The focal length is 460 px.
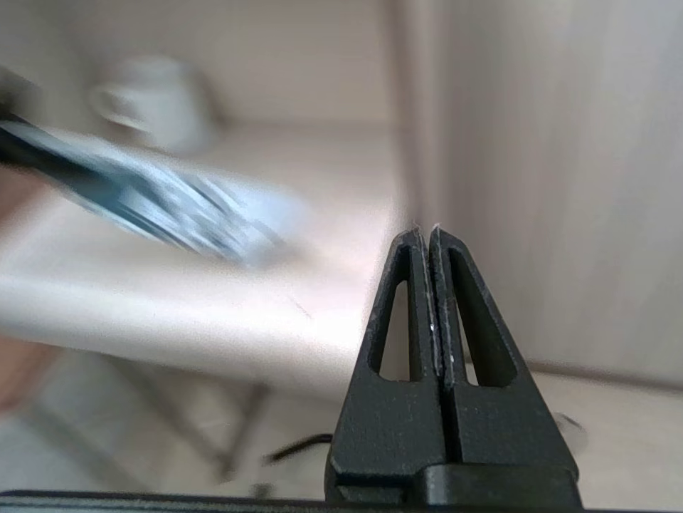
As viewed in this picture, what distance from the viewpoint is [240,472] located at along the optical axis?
1.242 meters

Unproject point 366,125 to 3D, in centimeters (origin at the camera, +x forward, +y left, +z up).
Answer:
(61.2, -3.6, 17.6)

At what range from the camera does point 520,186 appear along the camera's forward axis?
30.97 inches

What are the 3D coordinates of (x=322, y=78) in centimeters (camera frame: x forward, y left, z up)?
(57.3, 2.2, 22.2)

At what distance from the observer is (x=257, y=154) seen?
25.01 inches

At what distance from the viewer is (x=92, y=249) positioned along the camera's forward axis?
0.561 meters

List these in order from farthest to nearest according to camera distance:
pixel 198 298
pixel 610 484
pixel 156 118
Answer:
pixel 610 484 → pixel 156 118 → pixel 198 298

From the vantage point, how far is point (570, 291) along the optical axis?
95.2cm

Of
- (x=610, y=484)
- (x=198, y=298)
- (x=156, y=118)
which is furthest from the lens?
(x=610, y=484)

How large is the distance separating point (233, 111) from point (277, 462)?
943mm

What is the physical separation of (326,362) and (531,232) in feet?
1.994

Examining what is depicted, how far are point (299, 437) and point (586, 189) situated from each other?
960mm

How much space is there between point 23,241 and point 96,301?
0.191 meters

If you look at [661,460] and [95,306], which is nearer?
[95,306]

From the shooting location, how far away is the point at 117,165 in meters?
0.411

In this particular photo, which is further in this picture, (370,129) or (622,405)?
(622,405)

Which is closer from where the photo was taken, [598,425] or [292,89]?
[292,89]

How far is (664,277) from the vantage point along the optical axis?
2.775 feet

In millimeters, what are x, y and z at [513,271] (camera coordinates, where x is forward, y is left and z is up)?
(960, -375, -33)

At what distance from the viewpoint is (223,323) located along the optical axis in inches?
17.06

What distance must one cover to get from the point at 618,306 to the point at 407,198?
0.715 metres

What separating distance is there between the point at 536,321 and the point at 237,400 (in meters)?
0.865

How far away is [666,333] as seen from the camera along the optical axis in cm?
96.5
